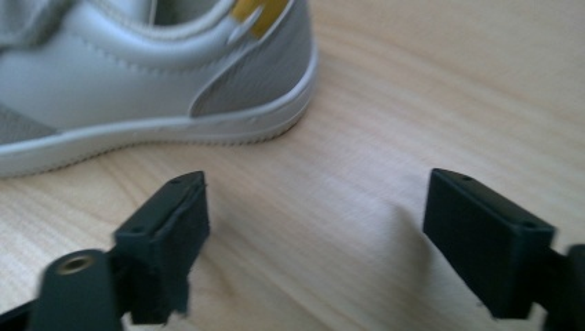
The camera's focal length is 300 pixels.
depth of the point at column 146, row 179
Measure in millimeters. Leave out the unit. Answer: 116
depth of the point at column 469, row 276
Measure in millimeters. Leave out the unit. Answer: 72
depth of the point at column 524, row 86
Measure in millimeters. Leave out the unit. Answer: 135
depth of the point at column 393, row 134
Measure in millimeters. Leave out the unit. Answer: 125
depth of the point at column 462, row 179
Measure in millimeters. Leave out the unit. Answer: 79
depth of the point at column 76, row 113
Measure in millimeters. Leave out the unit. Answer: 94
